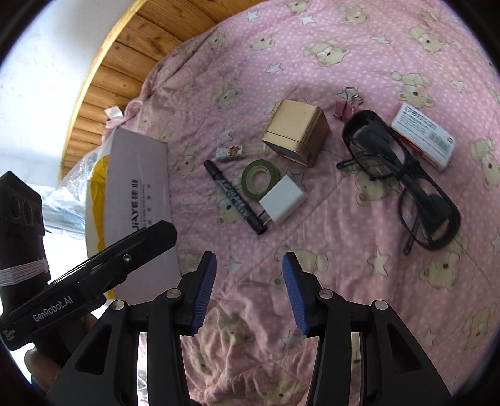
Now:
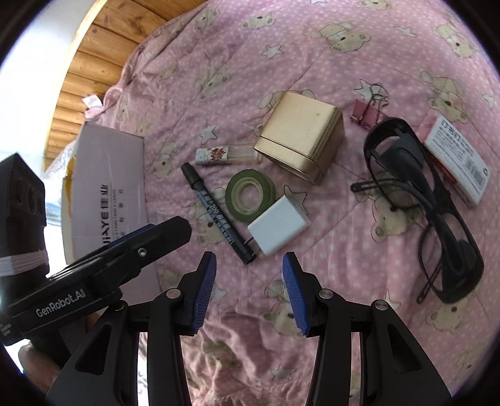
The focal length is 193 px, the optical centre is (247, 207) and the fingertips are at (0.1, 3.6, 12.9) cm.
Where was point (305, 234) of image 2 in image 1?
[304, 204]
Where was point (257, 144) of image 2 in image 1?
[263, 137]
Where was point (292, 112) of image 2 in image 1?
[287, 112]
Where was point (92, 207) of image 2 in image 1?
[124, 196]
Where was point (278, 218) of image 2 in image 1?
[282, 192]
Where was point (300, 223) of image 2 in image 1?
[300, 194]
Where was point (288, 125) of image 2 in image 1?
[284, 122]
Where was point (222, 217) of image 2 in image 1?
[238, 198]
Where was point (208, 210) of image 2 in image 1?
[227, 195]
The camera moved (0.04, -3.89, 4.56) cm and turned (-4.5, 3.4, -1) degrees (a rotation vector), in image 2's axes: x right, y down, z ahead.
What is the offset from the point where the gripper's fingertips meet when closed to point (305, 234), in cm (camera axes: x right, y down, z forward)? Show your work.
In image 1: (304, 204)
Lens distortion: small
Without the rotation = (304, 204) rotated by (4.5, -3.4, 1) degrees = (292, 190)
Parallax in y = 190 - 234 = -44 px
Pixels from centre = 190 - 207 = -17 px
Depth = (focal length × move down - pixels from centre × move ahead) / parallax = (193 × (-3.89) - (-17) × 4.56) / (-44) = (-750.77 - (-77.52)) / (-44) = -673.25 / (-44) = 15.3 cm
Right of the camera ≈ 4.8 cm
Down from the camera ≈ 2.2 cm
From the fingertips = (right, down, depth) - fingertips = (4.8, 2.2, 15.3) - (0.1, 3.6, 12.9) = (4.7, -1.4, 2.4) cm
If I closed now, would that point be between the fingertips? no
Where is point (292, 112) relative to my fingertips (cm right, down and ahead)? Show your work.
In image 1: (287, 112)
Lens distortion: too large to triangulate
Depth ≈ 11.7 cm
Right of the camera ≈ 3.0 cm
Down from the camera ≈ -6.4 cm
From the fingertips = (right, down, depth) - fingertips = (3.0, -6.4, 11.7) - (0.1, 3.6, 12.9) = (2.9, -10.0, -1.2) cm
If I closed now, would that point be between the fingertips? no
